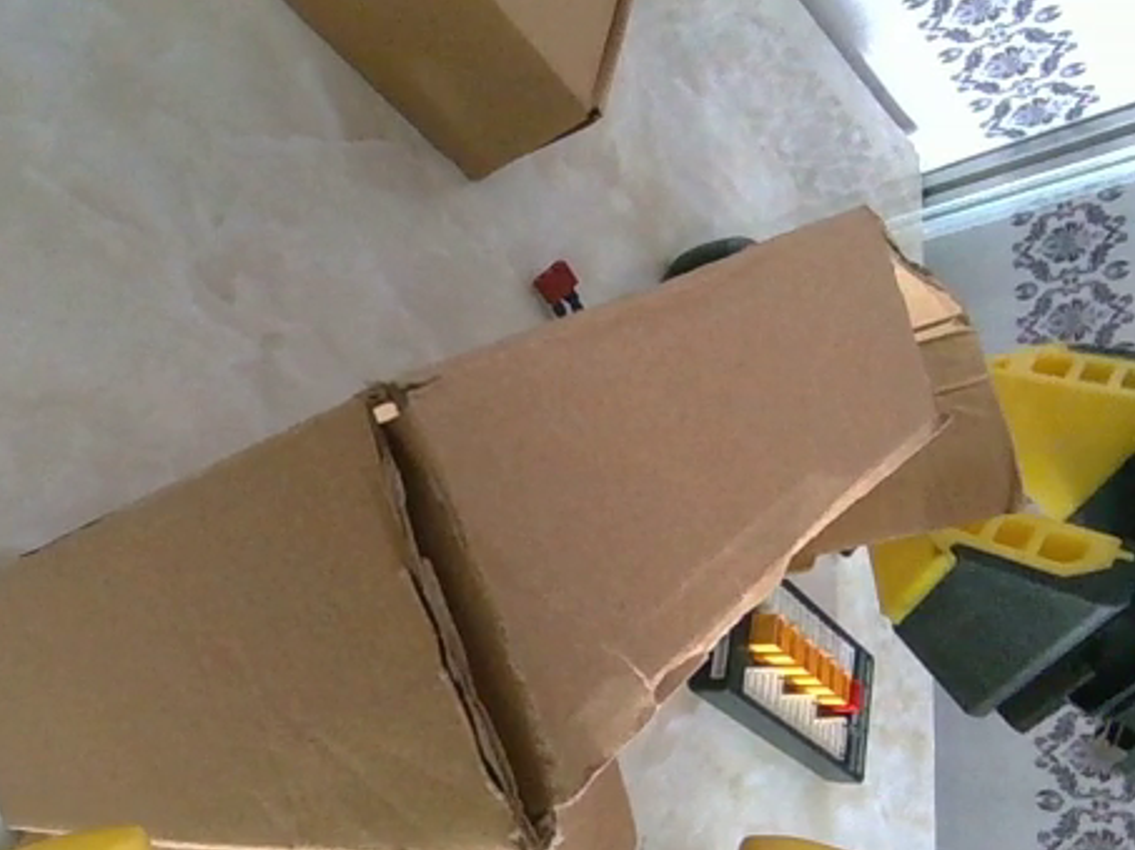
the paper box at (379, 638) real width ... 5.0 cm
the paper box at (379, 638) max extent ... 19.9 cm
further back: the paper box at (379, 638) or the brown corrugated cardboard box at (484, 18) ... the brown corrugated cardboard box
